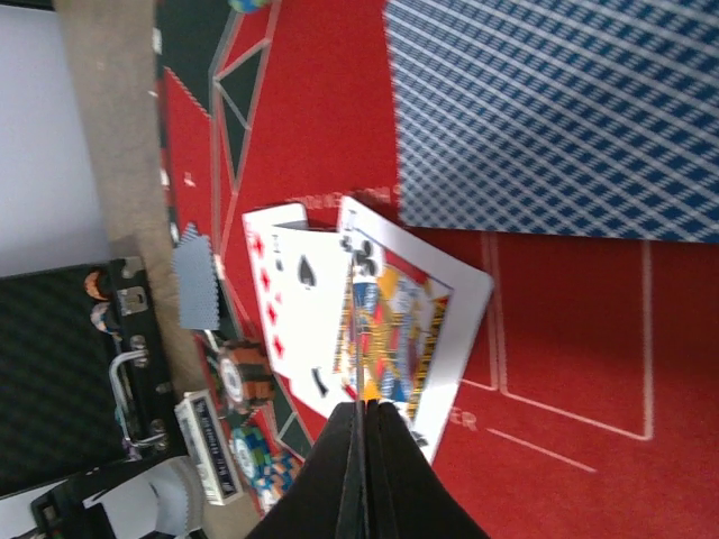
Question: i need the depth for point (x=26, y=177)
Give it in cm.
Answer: Its depth is about 63 centimeters.

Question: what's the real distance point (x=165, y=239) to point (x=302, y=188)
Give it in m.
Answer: ~0.25 meters

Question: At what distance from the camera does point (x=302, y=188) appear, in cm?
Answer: Around 18 centimeters.

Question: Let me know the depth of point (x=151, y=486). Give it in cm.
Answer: Depth: 40 centimeters.

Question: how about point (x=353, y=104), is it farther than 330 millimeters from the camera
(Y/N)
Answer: N

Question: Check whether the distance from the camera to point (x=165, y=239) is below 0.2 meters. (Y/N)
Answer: N

